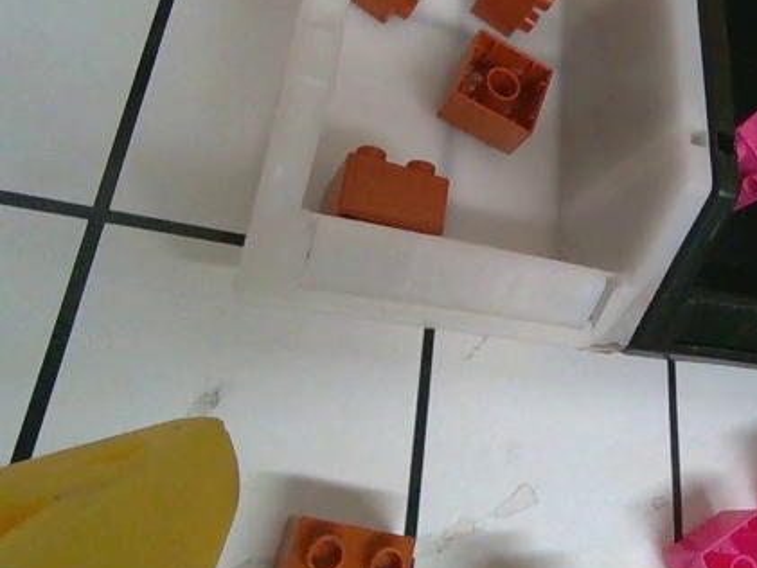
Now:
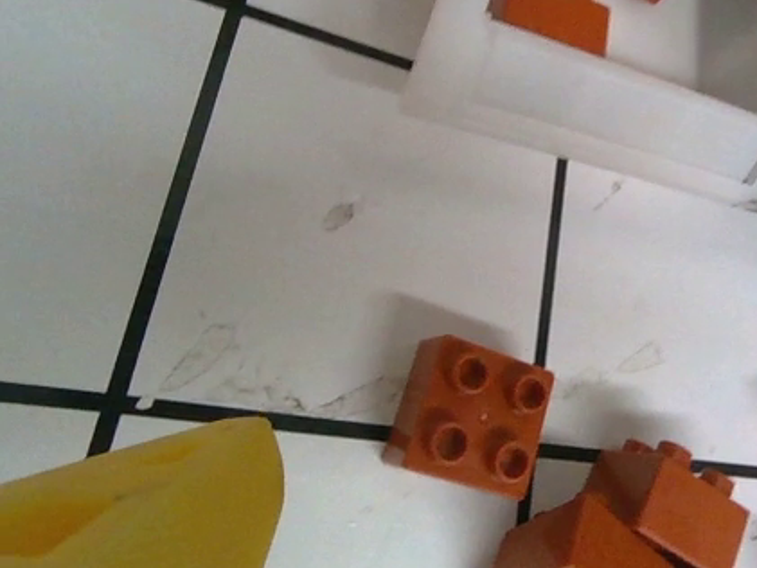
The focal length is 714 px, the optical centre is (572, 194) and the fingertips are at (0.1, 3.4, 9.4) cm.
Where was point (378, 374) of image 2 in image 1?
[246, 556]
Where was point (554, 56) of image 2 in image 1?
[379, 239]
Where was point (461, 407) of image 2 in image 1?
out of view
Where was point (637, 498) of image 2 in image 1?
out of view
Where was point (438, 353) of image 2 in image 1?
[296, 537]
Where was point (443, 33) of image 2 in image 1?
[264, 235]
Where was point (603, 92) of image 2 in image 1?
[431, 266]
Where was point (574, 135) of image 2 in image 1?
[412, 307]
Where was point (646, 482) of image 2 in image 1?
out of view
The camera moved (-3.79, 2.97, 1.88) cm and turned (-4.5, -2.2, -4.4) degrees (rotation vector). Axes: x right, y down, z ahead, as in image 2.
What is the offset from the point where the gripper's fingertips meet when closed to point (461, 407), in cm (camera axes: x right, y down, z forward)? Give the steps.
In image 1: out of view, so can't triangulate
Depth by eye: about 16.7 cm
Right of the camera = (x - centre x) * depth / focal length = (461 - 572) * 16.7 / 714 = -2.6 cm
Down from the camera = (y - centre y) * depth / focal length = (407 - 194) * 16.7 / 714 = 5.0 cm
Offset = (right, down, depth) - fingertips = (-2.6, 5.0, 16.7) - (0.1, 3.4, 9.4) = (-2.7, 1.6, 7.3) cm
If I closed now, would that point be between the fingertips? no
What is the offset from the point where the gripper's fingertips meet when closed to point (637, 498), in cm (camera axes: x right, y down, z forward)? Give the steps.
In image 1: out of view, so can't triangulate
Depth by eye: about 17.6 cm
Right of the camera = (x - centre x) * depth / focal length = (637 - 572) * 17.6 / 714 = 1.6 cm
Down from the camera = (y - centre y) * depth / focal length = (498 - 194) * 17.6 / 714 = 7.5 cm
Offset = (right, down, depth) - fingertips = (1.6, 7.5, 17.6) - (0.1, 3.4, 9.4) = (1.5, 4.1, 8.2) cm
If I closed now, would that point be between the fingertips? no
